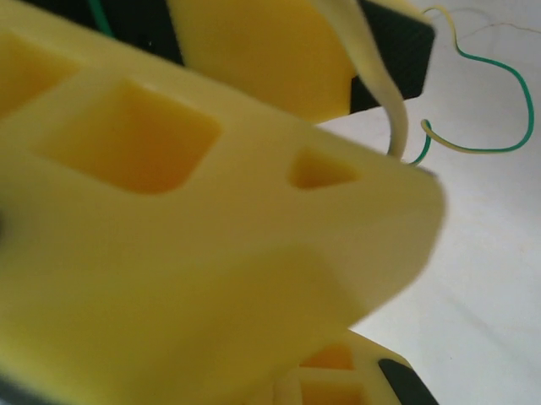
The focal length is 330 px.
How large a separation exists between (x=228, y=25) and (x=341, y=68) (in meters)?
0.027

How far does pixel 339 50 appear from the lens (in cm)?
7.2

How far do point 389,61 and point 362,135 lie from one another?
0.830 feet

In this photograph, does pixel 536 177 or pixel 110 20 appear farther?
pixel 536 177

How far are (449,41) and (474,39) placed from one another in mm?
20

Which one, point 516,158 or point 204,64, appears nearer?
point 204,64

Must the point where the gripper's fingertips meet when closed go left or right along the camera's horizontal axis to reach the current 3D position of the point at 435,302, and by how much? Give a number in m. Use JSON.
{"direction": "right", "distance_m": 0.117}

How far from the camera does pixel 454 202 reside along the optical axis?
0.246 m

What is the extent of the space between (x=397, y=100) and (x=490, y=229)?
0.656 feet

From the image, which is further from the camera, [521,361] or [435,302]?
[435,302]

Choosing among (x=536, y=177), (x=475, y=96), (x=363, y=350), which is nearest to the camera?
(x=363, y=350)

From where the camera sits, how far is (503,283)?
8.43 inches

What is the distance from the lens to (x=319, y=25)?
0.069 m

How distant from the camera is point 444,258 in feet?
0.786

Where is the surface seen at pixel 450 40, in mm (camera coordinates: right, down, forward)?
(158, -141, 285)

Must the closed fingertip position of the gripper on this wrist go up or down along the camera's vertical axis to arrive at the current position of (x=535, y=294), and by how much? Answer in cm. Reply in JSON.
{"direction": "down", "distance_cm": 2.3}

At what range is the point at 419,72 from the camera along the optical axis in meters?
0.071

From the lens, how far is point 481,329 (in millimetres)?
214

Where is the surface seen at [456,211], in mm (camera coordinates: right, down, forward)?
(138, 7, 244)

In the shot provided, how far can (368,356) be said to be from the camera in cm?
6.5

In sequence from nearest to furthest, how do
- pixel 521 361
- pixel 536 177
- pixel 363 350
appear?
pixel 363 350 < pixel 521 361 < pixel 536 177

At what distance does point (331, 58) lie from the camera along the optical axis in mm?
73

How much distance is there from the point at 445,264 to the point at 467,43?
0.612ft

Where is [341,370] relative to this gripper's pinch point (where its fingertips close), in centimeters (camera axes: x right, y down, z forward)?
(1.2, -0.3, -3.4)

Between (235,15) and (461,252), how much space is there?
22.9 centimetres

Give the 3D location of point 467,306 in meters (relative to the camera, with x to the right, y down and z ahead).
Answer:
(0.135, 0.071, 0.222)

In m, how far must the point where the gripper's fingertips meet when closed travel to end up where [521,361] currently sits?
0.193
